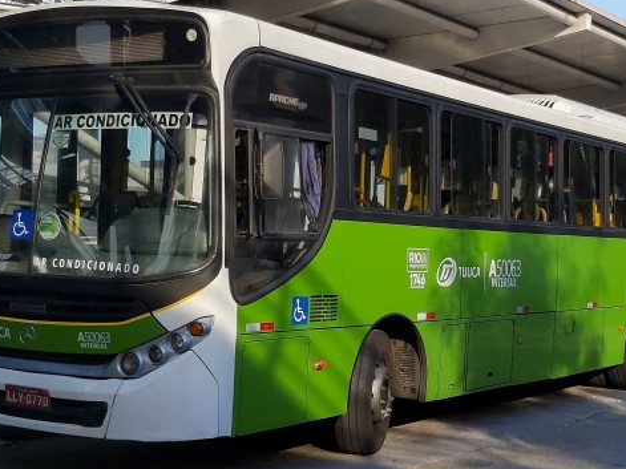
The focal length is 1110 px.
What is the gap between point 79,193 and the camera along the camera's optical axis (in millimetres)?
7736

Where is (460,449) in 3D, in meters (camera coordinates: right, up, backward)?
(1.36, -1.99, -10.28)

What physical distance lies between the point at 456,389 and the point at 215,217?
3.98 meters

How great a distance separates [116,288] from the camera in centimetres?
749

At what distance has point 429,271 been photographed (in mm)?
10217

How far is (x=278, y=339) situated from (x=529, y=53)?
14906mm

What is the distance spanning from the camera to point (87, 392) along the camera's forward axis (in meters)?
7.37

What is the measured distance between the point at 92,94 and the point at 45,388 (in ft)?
6.75

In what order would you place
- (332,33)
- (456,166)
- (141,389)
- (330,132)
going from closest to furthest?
(141,389) → (330,132) → (456,166) → (332,33)

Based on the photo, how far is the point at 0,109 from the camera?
8.17 meters

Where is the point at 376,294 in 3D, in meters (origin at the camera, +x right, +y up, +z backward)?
(0.54, -0.51, -9.41)

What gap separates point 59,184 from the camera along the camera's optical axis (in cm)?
778

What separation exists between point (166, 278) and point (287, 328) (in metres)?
1.21

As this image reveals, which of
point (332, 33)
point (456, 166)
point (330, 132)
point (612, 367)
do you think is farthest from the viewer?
point (332, 33)

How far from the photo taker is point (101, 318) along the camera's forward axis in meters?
7.53

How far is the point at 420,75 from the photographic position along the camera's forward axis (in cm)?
1022

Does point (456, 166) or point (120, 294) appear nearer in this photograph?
point (120, 294)

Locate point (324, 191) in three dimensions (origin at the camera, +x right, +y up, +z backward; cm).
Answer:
(10, 34, -882)

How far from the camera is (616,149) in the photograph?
14.2 meters

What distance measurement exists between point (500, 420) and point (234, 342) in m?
5.30

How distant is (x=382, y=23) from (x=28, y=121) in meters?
12.0

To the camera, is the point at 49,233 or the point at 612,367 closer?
the point at 49,233

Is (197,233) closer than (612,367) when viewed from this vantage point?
Yes
